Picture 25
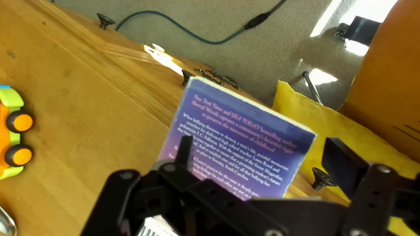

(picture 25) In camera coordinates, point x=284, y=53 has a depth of 0.904 meters.
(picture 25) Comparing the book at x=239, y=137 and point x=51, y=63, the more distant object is point x=51, y=63.
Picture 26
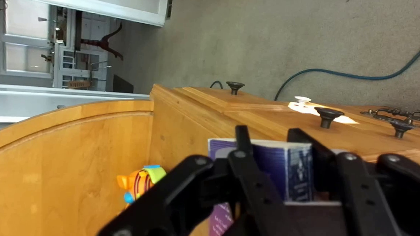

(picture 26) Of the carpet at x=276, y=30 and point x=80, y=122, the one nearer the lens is point x=80, y=122.
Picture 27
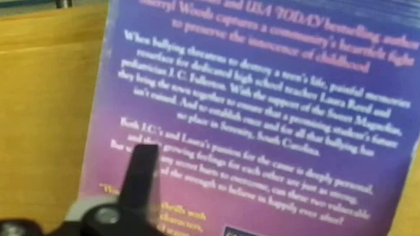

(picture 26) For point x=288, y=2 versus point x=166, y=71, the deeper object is point x=166, y=71.
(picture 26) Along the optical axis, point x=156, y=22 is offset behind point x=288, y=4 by 1.686 meters.
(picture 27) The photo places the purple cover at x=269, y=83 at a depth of 0.165 meters.
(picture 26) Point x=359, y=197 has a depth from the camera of 0.089 meters.
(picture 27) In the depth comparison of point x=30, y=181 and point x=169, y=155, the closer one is point x=169, y=155.
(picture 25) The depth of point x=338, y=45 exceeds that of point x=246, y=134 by 0.661 meters.
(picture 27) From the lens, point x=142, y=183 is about 0.132 meters away.
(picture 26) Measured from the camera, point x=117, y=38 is 5.508 meters away.
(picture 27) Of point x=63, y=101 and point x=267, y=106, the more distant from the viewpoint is point x=63, y=101.
